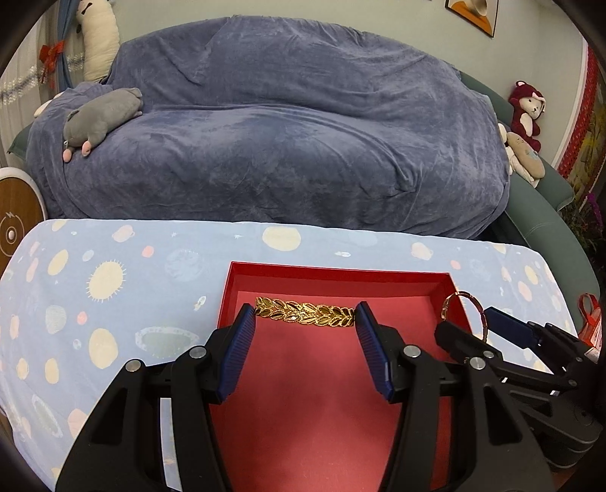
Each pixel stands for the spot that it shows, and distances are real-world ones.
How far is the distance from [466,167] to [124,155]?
1.293 m

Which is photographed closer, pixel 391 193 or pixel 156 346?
pixel 156 346

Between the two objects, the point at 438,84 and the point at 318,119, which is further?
the point at 438,84

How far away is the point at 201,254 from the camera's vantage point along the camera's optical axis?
27.1 cm

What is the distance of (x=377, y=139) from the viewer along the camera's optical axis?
0.739 metres

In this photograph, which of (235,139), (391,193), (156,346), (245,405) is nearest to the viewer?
(245,405)

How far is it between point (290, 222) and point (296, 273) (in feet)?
1.958

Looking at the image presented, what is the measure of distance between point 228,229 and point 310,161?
0.441m

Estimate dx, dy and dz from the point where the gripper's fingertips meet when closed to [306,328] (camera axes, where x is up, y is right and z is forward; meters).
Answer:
(-0.047, 0.003, 0.092)

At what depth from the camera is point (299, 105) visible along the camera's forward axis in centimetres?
87.0

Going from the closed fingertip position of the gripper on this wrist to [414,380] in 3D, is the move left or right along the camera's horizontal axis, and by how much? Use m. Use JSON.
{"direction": "right", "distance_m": 0.034}

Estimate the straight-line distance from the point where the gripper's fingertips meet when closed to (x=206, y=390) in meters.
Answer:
0.079

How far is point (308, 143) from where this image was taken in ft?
2.167

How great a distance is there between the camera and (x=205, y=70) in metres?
0.789

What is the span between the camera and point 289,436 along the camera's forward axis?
0.147 m

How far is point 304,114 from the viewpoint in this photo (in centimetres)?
79.2

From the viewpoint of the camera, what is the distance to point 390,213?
0.808m

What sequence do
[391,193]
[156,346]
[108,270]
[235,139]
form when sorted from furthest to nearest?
[391,193], [235,139], [108,270], [156,346]

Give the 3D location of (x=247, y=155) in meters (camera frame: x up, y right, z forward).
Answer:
(0.264, -0.162, 0.631)

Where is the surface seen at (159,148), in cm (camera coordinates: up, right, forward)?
(30.8, -45.7, 59.0)

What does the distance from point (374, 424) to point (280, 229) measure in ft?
0.859

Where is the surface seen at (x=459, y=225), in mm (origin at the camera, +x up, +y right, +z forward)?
(92, 699, 873)

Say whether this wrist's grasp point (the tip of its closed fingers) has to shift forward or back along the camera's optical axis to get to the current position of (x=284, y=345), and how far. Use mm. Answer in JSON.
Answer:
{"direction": "forward", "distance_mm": 76}

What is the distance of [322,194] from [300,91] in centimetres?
51.6

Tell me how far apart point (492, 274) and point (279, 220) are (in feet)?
2.133

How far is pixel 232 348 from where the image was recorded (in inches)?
3.11
